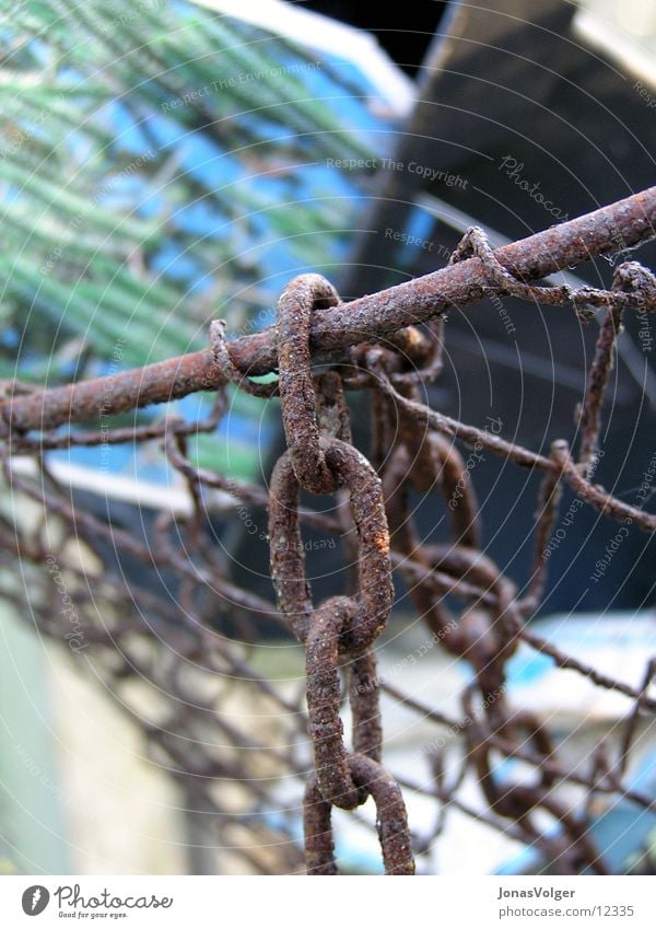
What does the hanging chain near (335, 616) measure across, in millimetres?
20 mm or so.
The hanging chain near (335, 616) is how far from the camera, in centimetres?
The depth is 24.8 cm.
